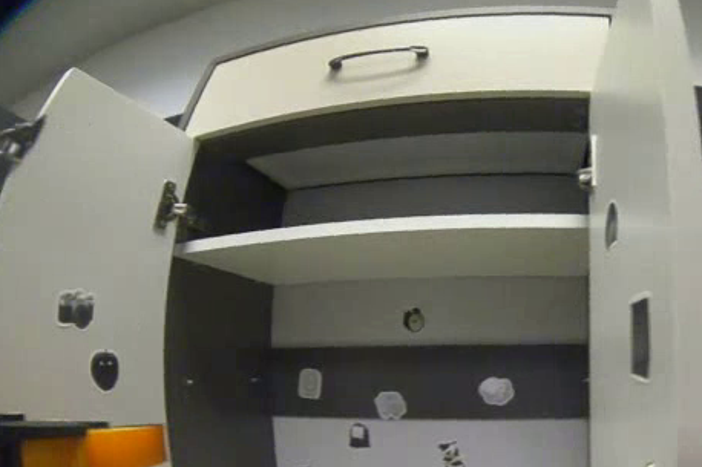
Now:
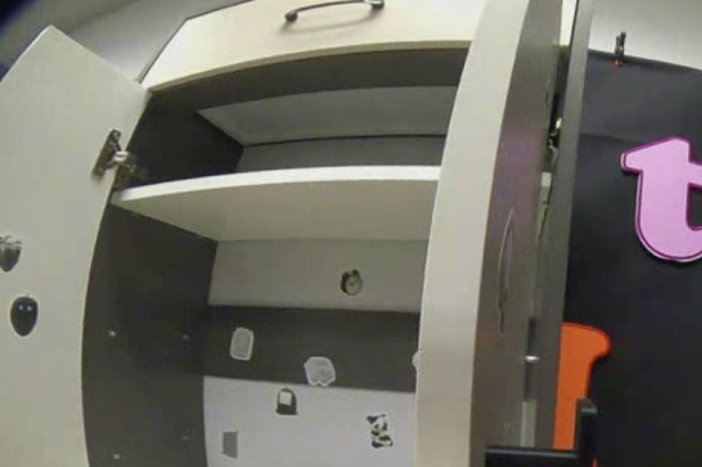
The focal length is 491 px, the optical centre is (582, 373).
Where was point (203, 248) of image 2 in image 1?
[261, 293]
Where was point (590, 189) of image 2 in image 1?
hidden
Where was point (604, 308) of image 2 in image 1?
hidden
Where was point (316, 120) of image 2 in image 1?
[361, 165]
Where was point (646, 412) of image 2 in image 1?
hidden
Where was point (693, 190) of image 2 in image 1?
out of view
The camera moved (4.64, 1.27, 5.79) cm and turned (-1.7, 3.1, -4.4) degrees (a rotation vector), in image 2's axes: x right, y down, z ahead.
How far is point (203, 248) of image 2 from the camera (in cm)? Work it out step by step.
In image 1: (261, 293)
Lens distortion: too large to triangulate
Depth by eye ≈ 57.4 cm
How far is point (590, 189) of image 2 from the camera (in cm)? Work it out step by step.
In image 1: hidden, so can't triangulate
Depth by eye ≈ 83.7 cm
